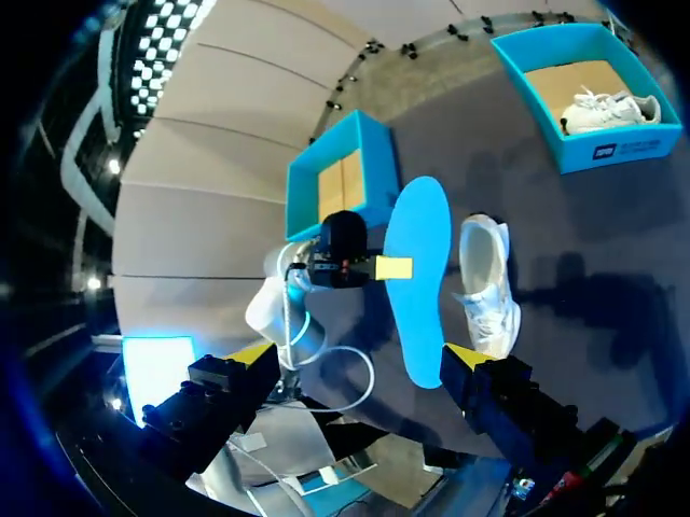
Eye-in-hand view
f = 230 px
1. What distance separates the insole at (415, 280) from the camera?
24.3 centimeters
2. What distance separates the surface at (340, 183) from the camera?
75.8 centimeters
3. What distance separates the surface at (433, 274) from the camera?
22.7 centimeters
